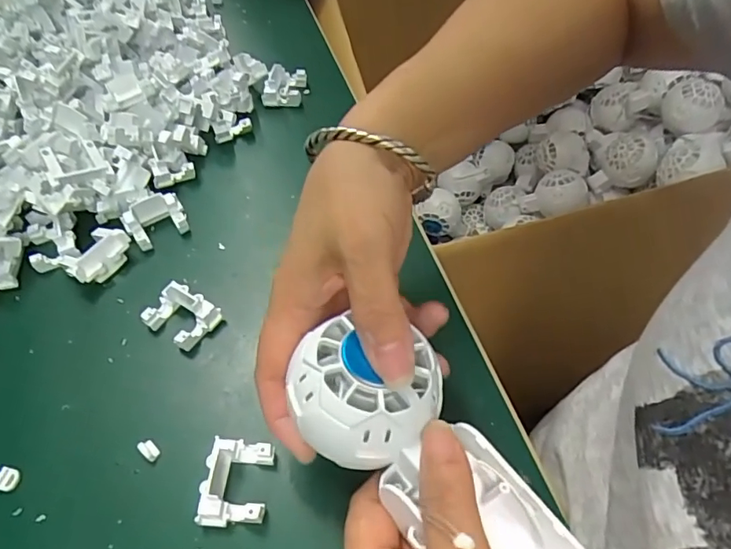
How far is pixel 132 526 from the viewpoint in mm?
247

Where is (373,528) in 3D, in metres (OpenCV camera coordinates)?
(0.003, 0.092, 0.192)

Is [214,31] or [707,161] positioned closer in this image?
[214,31]

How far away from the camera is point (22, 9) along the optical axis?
413mm

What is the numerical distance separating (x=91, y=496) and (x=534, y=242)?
0.995ft

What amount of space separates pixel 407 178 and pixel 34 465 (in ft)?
0.764

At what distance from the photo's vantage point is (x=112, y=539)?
244mm

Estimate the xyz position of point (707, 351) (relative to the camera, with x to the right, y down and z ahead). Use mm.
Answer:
(109, 25, 169)

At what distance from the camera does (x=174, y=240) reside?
35.1 cm

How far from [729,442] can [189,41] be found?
1.482ft

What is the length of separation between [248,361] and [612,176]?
54.7 cm

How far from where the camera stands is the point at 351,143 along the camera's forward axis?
0.226m

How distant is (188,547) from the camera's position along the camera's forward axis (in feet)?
0.786

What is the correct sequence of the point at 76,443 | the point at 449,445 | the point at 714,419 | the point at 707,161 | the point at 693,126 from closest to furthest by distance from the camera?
the point at 714,419
the point at 449,445
the point at 76,443
the point at 707,161
the point at 693,126

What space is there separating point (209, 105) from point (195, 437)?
23.5 centimetres

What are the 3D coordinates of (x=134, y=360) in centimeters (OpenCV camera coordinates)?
(-13.0, 4.8, 29.8)

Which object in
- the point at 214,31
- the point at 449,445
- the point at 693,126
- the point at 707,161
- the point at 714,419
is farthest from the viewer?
the point at 693,126

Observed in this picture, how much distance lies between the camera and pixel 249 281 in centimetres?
32.9

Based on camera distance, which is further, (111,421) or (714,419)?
(111,421)

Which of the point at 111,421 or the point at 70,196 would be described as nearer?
the point at 111,421

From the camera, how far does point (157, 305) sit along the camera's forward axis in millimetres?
314

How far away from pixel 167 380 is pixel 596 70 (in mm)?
297

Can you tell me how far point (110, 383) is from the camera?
0.955 feet
